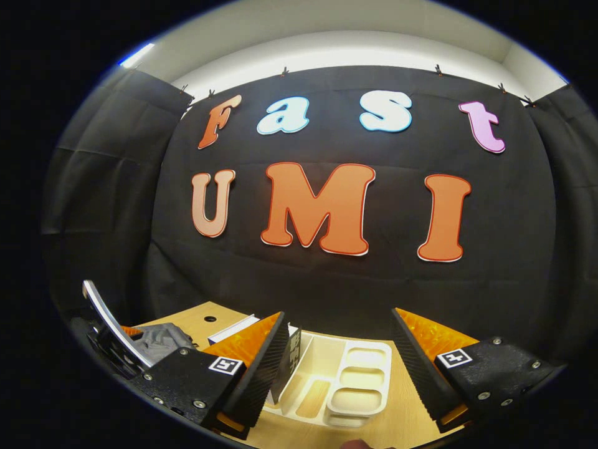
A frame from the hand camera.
Input: What is the range offset of pixel (276,172) behind pixel (357,236)?
(A) 12.9cm
(B) 8.6cm
Output: B
Input: Checking: how far is pixel (303,183) from my camera right now?
(A) 59.8cm
(B) 27.6cm
Output: A
Input: depth of pixel (324,178)
(A) 57.3cm
(B) 5.7cm
(C) 12.3cm
(D) 26.6cm
Output: A
